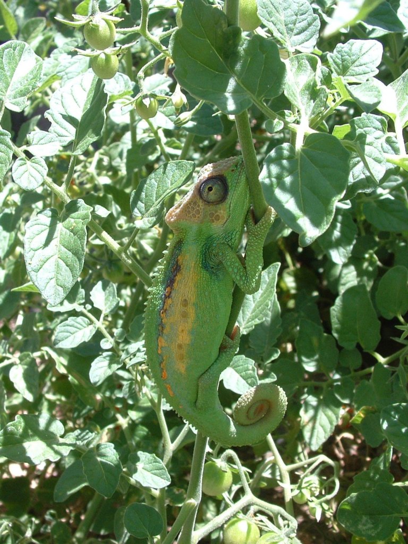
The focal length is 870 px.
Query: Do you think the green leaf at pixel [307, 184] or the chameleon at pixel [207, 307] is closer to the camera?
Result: I'd say the green leaf.
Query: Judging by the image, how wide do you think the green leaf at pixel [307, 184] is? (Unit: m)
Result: Something like 0.030 m.
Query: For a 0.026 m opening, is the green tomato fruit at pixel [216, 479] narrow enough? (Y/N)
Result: Y.
